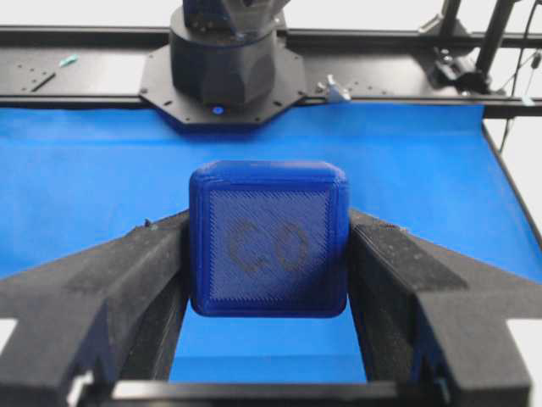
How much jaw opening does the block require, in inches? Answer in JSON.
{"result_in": 1.6}
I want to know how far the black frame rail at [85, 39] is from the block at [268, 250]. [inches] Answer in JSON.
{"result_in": 27.8}
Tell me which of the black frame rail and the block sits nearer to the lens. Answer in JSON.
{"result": "block"}
